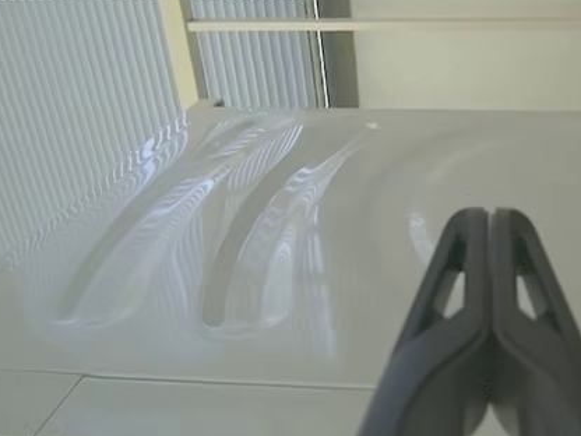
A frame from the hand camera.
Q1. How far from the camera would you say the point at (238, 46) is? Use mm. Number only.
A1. 1165

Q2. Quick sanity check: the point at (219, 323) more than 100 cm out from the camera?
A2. No

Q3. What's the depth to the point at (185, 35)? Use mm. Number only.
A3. 1081

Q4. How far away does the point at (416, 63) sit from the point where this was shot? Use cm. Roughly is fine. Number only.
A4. 110

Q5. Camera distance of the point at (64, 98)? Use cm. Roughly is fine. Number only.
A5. 145

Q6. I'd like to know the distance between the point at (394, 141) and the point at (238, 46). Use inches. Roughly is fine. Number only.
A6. 26

